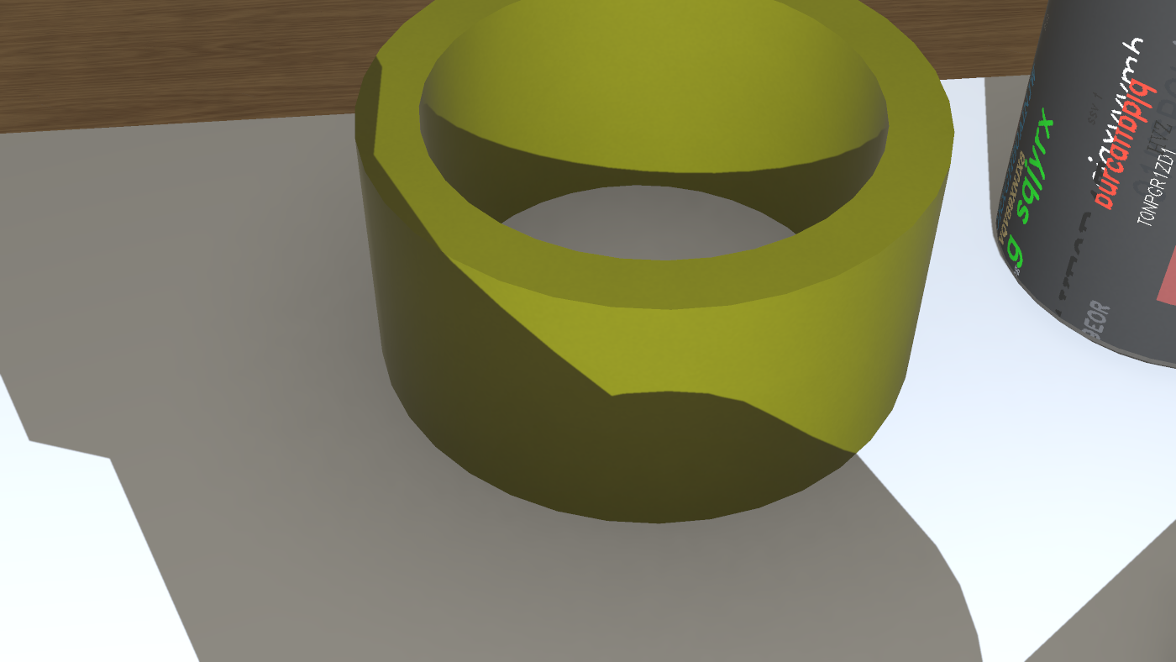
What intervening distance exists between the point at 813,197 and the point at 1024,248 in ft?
0.130

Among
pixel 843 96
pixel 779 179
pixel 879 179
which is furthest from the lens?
pixel 779 179

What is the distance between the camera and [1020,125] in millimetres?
283

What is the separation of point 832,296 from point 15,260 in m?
0.161

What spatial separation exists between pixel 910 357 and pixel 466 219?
0.302 feet

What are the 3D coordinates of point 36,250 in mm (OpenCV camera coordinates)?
(-106, -15, 300)

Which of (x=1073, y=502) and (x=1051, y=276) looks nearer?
(x=1073, y=502)

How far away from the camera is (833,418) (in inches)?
9.82

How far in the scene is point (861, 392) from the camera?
251mm

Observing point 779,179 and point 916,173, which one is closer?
point 916,173

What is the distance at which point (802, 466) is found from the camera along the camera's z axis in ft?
0.830

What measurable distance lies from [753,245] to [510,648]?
0.102 meters

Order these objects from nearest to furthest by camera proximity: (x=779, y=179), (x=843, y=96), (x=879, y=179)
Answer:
(x=879, y=179) → (x=843, y=96) → (x=779, y=179)

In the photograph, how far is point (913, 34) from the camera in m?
1.532

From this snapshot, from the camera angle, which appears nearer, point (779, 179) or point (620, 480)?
point (620, 480)

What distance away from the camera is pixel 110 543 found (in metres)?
0.250

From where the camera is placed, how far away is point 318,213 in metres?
0.308

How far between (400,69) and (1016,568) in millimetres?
129

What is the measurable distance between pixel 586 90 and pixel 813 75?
44 mm

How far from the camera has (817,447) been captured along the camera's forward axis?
0.827ft

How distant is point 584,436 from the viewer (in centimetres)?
24.0

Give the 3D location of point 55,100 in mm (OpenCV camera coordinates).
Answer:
(-495, -214, 1450)

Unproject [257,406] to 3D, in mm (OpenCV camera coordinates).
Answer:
(-57, 13, 271)
